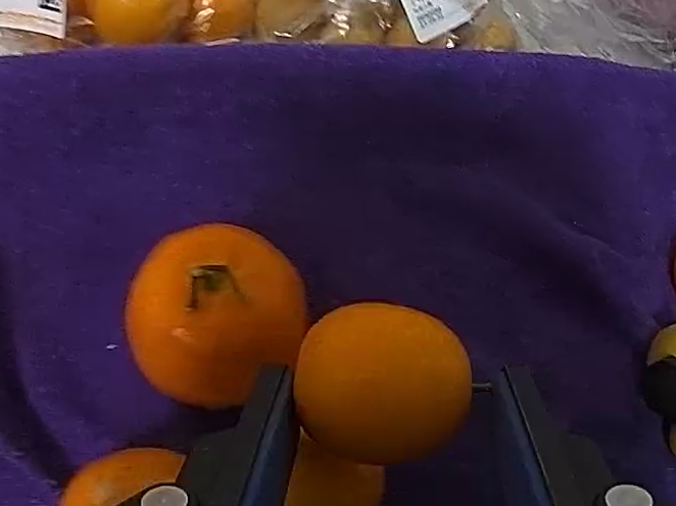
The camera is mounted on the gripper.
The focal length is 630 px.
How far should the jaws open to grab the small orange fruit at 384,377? The small orange fruit at 384,377: about 3.1 centimetres.
